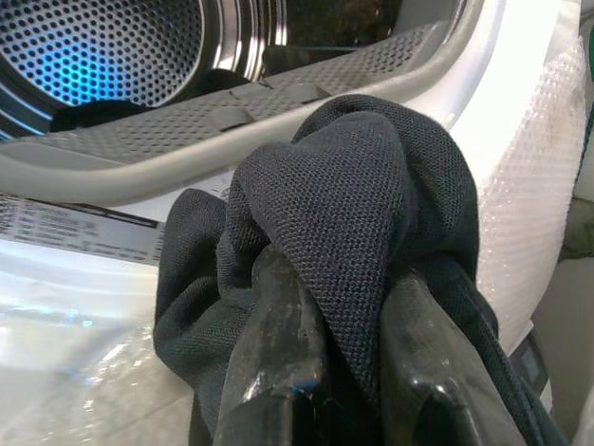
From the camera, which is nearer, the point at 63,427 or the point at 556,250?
the point at 63,427

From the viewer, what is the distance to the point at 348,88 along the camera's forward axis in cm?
24.6

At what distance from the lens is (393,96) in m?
0.23

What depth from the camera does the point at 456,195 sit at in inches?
3.70

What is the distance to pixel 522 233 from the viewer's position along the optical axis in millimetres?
296

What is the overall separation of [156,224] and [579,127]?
36.2 cm

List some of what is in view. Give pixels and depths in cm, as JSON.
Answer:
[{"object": "perforated drum", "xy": [97, 50], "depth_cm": 65.8}]

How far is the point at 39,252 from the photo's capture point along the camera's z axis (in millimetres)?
167

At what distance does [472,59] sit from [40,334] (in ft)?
1.01

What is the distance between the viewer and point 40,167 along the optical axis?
15.9 centimetres

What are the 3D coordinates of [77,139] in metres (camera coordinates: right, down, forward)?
(-0.112, -0.043, 0.196)

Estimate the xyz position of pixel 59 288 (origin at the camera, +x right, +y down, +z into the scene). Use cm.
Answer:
(-10.5, 2.9, 16.9)

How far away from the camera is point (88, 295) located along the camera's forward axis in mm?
174

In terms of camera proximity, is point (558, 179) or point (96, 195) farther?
point (558, 179)

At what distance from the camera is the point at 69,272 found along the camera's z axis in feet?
0.57

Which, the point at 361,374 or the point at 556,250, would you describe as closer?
the point at 361,374

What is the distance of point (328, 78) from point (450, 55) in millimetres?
86

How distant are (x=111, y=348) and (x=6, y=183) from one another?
0.08 meters
